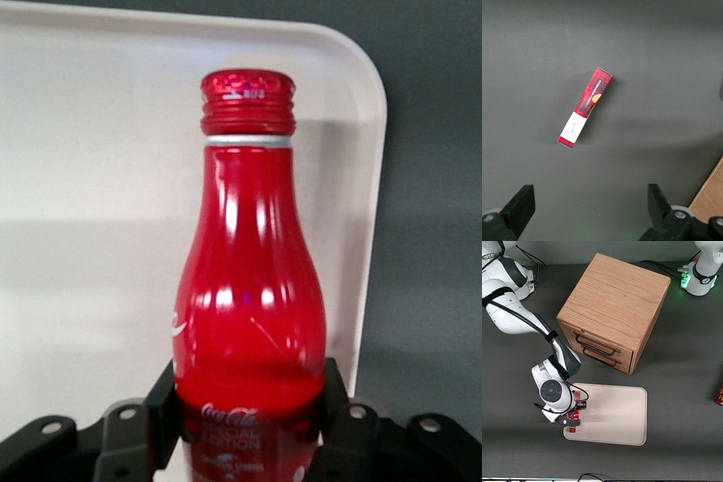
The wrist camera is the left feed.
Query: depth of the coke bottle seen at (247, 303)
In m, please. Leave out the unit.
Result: 0.110
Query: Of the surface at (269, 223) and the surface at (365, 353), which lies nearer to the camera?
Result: surface at (269, 223)
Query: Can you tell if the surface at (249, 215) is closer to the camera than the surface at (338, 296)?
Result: yes
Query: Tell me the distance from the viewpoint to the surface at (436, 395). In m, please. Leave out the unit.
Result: 0.176
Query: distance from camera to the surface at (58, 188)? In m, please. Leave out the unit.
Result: 0.182
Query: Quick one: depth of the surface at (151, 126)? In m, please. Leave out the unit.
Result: 0.174
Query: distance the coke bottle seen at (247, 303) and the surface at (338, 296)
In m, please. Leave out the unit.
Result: 0.074
